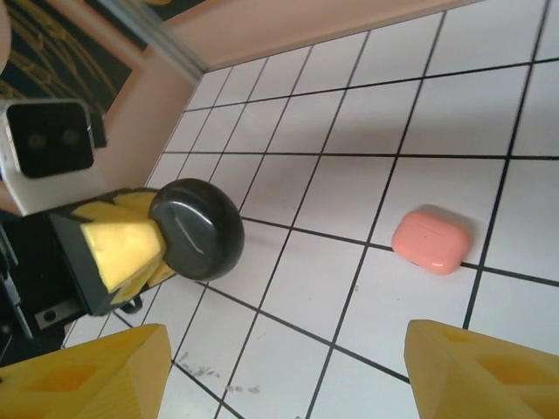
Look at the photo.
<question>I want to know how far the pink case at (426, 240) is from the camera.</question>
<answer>28.1 centimeters</answer>
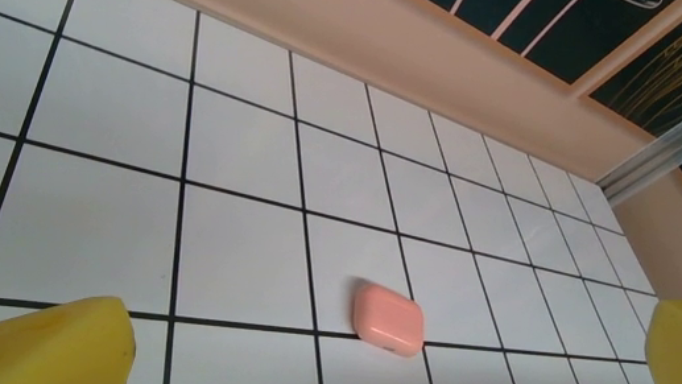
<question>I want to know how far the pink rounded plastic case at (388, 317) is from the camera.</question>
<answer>38.1 centimeters</answer>
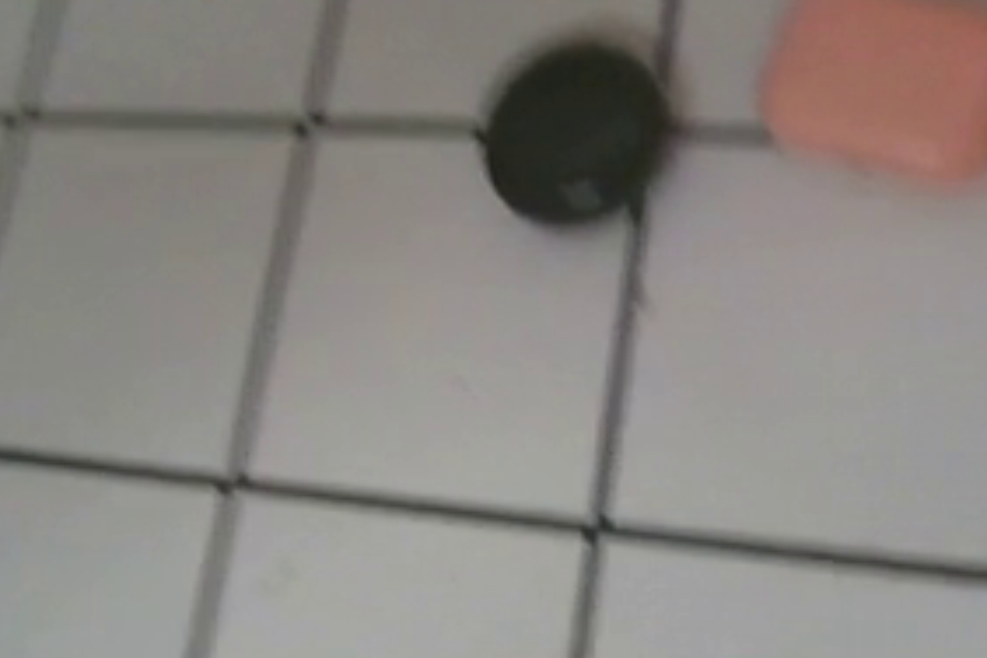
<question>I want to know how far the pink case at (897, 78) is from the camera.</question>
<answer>31.7 centimeters</answer>
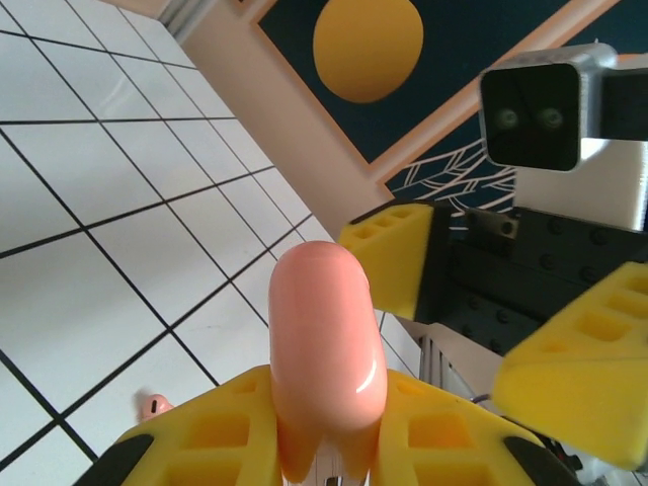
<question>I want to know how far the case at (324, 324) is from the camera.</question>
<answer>7.0 centimeters</answer>
